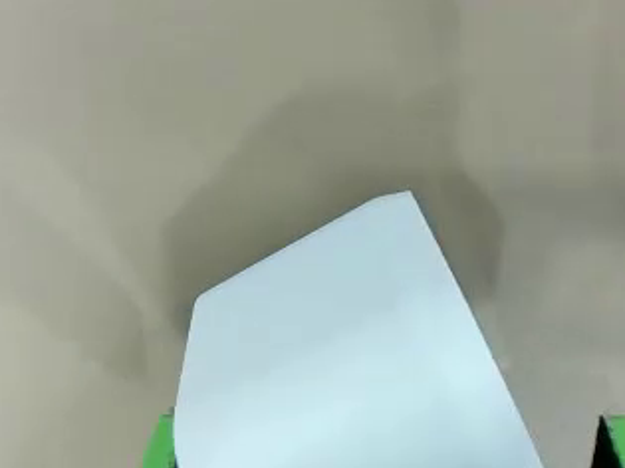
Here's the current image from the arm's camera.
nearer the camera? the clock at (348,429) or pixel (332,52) The clock at (348,429) is closest.
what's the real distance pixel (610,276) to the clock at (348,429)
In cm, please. It comes to 9.7 cm.
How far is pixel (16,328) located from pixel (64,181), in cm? Roughly 3.8 cm in a straight line.
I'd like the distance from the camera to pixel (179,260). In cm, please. 15.4 cm from the camera.
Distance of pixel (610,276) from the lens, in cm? Around 16.4 cm.
